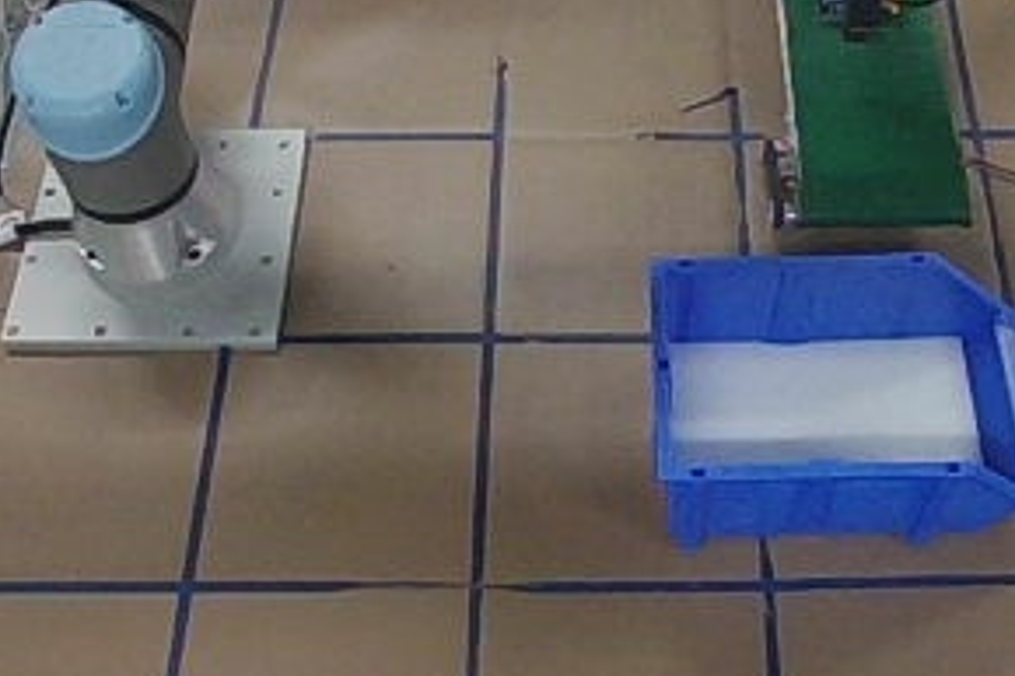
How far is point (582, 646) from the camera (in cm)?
103.7
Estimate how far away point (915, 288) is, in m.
1.081
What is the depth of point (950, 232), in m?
1.224
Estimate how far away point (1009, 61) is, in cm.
134.5
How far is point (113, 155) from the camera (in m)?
1.050
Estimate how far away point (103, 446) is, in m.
1.127
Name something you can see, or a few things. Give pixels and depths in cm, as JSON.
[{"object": "white foam pad right bin", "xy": [736, 401], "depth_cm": 111.4}]
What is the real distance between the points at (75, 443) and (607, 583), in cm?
48.3
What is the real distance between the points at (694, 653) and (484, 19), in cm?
73.1
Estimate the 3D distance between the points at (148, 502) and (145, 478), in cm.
2.5
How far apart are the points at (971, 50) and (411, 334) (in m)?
0.658
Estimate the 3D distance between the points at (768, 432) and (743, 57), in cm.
46.1
